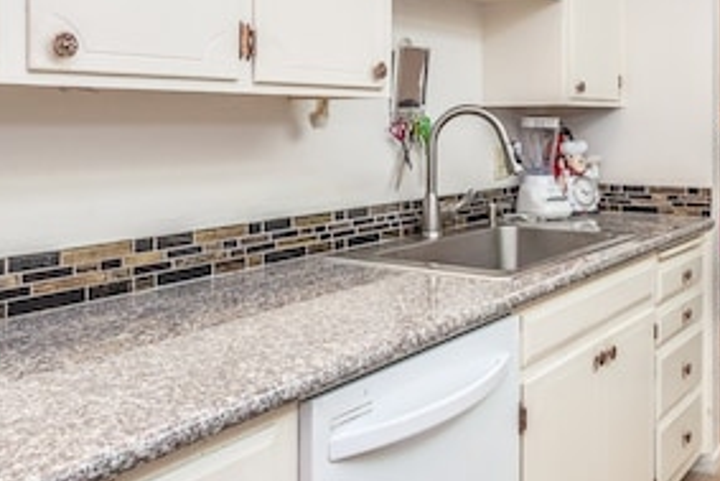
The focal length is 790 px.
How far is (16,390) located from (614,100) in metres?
2.23

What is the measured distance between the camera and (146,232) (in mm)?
1660

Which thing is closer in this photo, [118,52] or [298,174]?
[118,52]

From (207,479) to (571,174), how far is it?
1.97 meters

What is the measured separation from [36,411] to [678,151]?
2.32 metres

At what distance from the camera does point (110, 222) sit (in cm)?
160

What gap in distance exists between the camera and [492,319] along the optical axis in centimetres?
146

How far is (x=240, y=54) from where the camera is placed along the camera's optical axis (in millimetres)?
1422

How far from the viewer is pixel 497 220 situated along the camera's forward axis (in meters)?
2.61

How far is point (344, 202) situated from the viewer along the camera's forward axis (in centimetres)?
213

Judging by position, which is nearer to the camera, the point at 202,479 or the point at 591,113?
the point at 202,479

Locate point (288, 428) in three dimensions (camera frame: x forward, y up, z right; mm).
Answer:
(1095, -243, -88)

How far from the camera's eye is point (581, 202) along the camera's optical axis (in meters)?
2.65

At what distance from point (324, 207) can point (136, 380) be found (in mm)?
1041

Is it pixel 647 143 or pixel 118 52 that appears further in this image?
pixel 647 143

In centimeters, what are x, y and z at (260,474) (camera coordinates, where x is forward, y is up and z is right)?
(106, -29, -12)

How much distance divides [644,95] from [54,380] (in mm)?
2276

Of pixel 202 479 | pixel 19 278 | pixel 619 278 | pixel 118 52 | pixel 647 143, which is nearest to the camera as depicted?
pixel 202 479

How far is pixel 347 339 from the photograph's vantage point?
1.25 meters

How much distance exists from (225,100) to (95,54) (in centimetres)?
58

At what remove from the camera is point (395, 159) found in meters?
2.29

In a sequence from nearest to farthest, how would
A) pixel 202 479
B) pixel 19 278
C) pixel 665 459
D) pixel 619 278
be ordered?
pixel 202 479
pixel 19 278
pixel 619 278
pixel 665 459

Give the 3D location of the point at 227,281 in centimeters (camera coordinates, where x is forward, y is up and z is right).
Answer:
(175, -8, -27)
